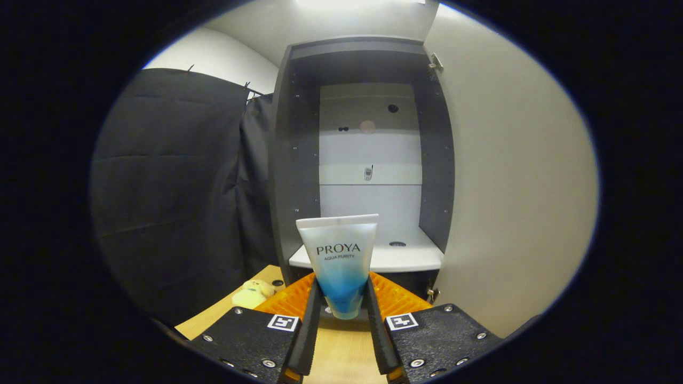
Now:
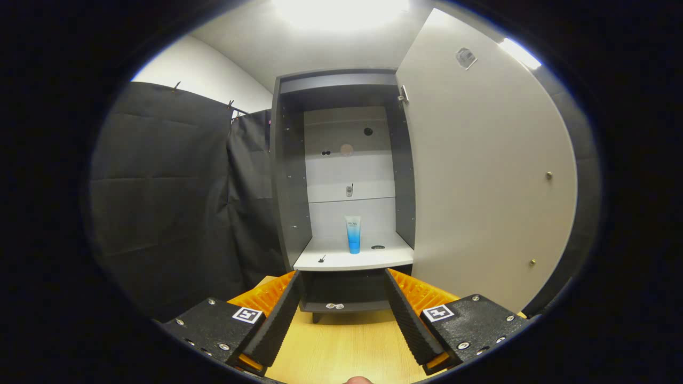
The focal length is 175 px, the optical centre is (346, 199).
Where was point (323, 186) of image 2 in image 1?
[338, 167]
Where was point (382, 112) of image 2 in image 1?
[409, 89]
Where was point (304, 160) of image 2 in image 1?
[318, 136]
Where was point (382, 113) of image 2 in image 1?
[409, 90]
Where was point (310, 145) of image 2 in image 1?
[326, 121]
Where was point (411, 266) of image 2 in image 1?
[437, 272]
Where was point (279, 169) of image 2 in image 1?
[281, 139]
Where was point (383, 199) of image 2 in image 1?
[407, 186]
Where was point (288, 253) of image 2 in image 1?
[283, 244]
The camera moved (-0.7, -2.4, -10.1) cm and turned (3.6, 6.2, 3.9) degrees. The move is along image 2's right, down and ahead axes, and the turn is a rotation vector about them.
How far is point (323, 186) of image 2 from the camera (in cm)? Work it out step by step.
In image 1: (338, 167)
Lens distortion: small
Corrected for the turn = (338, 167) rotated by (-3.6, -6.2, -3.9) degrees = (317, 179)
Shift in y = 179 − 186 = -7 px, too small to triangulate
Depth ≈ 64.9 cm
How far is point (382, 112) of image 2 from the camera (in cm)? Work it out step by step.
In image 1: (409, 89)
Lens distortion: too large to triangulate
Depth ≈ 63.0 cm
